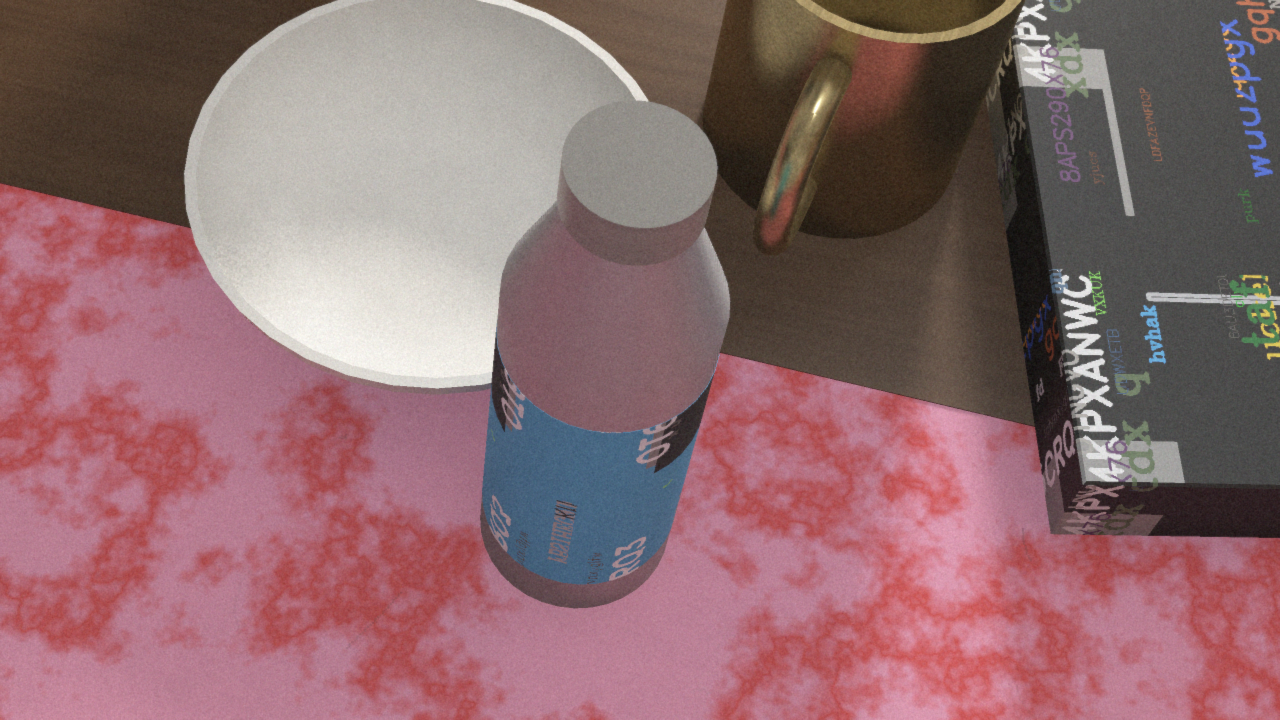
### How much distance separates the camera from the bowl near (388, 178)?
From where the picture was taken, the bowl near (388, 178) is about 56.3 centimeters away.

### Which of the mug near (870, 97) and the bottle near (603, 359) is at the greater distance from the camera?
For the mug near (870, 97) versus the bottle near (603, 359), the deeper object is the mug.

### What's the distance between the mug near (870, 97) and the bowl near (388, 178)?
As the crow flies, the mug near (870, 97) to the bowl near (388, 178) is 13.8 centimeters.

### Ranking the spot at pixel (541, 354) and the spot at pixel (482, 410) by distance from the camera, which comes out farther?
In terms of distance to the camera, between the spot at pixel (541, 354) and the spot at pixel (482, 410) the larger belongs to the spot at pixel (482, 410).

